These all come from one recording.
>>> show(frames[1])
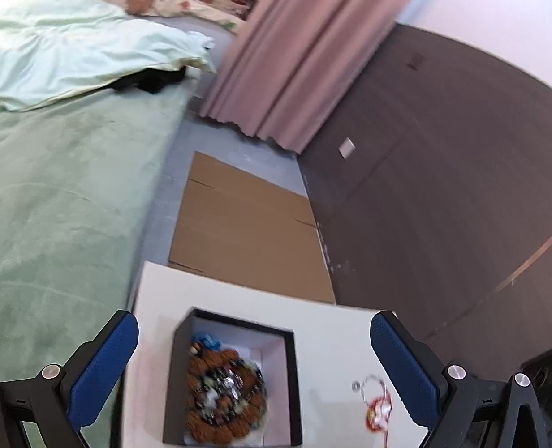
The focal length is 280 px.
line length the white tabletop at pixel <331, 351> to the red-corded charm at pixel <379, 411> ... 12cm.
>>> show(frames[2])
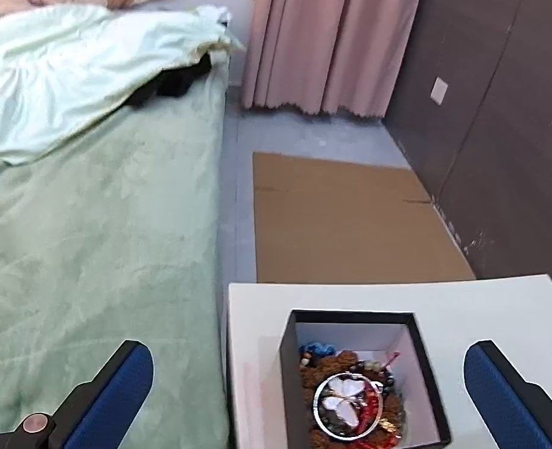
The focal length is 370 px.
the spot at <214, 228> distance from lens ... 44cm.
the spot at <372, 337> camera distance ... 30cm.
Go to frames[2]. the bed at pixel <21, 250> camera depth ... 34cm.
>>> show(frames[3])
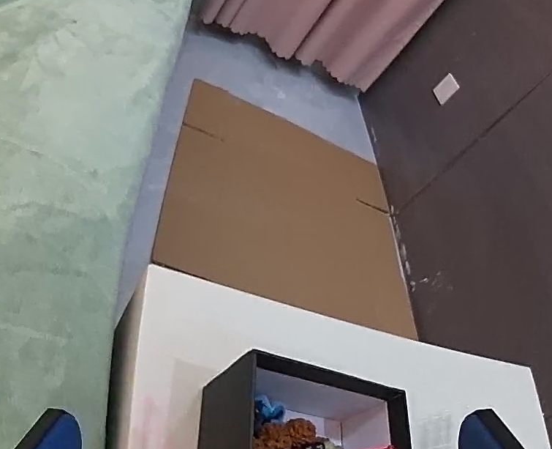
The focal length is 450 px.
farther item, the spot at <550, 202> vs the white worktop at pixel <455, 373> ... The spot at <550, 202>.
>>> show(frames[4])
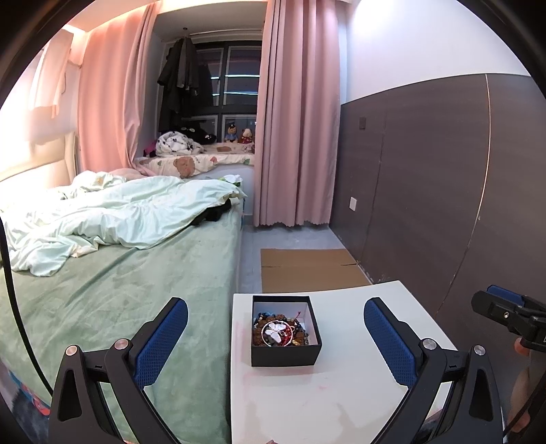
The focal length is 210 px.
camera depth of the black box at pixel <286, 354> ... 28cm.
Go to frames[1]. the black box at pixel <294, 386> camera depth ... 22cm.
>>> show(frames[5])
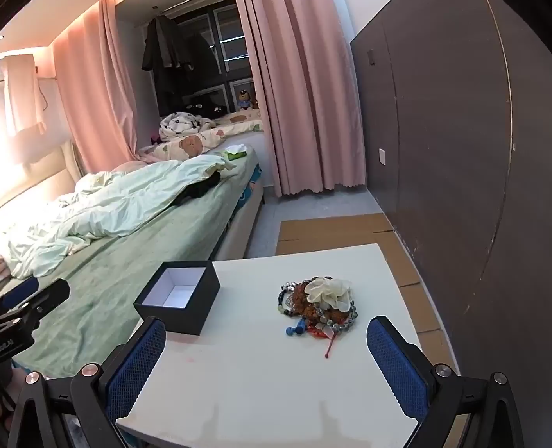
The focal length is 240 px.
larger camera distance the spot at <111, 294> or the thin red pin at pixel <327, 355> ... The spot at <111, 294>.
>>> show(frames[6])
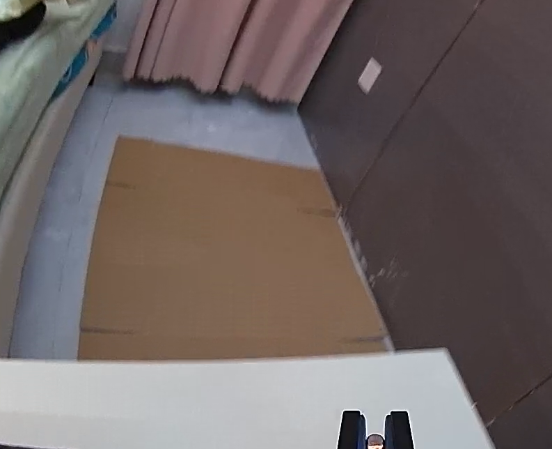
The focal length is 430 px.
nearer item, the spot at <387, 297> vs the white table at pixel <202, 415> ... The white table at pixel <202, 415>.
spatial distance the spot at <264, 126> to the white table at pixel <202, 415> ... 141cm.
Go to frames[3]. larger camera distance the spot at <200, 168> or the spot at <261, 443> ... The spot at <200, 168>.
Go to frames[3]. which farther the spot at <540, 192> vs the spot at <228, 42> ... The spot at <228, 42>.
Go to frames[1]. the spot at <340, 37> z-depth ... 125cm.
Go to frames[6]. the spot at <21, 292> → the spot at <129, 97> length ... 89cm.
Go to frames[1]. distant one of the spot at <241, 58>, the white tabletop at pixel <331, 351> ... The spot at <241, 58>.
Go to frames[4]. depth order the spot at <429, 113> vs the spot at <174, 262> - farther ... The spot at <429, 113>.
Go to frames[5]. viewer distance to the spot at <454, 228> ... 64cm.
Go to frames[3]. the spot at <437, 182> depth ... 125cm.
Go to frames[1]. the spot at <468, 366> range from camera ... 55cm.
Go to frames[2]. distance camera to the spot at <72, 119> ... 53cm.
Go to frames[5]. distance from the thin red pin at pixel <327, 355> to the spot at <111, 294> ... 48cm.
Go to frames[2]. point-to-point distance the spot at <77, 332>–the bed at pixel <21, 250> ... 14cm.
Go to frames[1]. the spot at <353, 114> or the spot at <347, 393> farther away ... The spot at <353, 114>.
